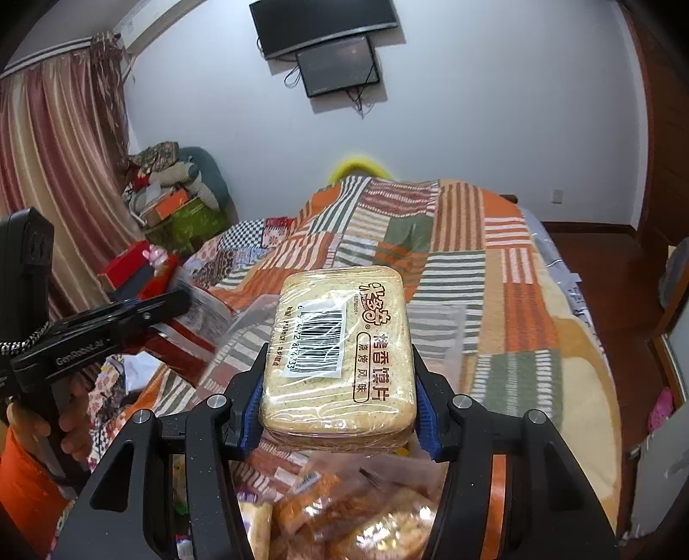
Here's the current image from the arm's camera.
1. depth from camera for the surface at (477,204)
0.550 meters
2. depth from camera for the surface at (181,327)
0.164 meters
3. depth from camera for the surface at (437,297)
0.420 meters
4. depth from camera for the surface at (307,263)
0.547 meters
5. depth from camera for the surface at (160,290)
0.154 meters
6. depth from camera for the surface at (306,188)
1.553 meters
